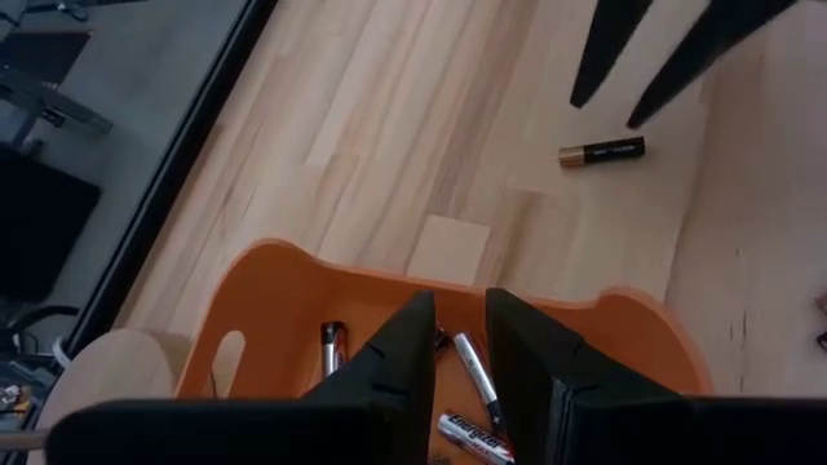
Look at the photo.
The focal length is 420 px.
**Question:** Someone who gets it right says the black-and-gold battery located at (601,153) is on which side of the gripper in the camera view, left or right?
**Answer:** right

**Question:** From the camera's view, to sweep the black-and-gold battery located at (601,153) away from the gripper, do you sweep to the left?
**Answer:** no

